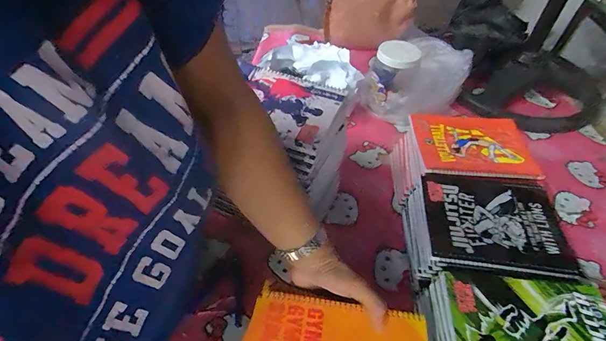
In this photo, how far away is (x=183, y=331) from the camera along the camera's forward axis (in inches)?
19.15

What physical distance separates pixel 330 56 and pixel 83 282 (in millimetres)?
763

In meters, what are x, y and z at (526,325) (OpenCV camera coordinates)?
(0.265, 0.184, 0.400)

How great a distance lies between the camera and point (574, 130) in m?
0.802

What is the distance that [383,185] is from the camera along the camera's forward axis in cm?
69.6

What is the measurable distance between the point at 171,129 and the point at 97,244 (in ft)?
0.256

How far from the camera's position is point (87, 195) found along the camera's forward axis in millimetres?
178

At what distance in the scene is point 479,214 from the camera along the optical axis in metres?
0.502

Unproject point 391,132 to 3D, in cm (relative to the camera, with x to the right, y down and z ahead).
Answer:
(20.5, -8.9, 77.8)

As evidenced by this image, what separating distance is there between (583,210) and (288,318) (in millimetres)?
615

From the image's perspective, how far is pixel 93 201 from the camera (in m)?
0.182

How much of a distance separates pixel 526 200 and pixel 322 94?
353mm

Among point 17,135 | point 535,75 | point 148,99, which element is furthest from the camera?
point 535,75

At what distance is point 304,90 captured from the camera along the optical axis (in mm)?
514

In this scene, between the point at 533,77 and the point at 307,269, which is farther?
the point at 533,77

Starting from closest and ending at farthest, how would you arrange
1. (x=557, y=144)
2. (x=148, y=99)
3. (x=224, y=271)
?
(x=148, y=99)
(x=224, y=271)
(x=557, y=144)

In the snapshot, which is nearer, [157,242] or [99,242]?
[99,242]

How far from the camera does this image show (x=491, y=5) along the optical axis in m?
0.981

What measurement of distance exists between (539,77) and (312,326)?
0.895 meters

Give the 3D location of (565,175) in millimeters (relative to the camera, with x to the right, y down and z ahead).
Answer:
(556, 10, 714)

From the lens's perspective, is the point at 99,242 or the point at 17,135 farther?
the point at 99,242

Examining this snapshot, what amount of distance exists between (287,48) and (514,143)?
584 mm

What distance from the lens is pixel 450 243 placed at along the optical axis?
46.9 centimetres
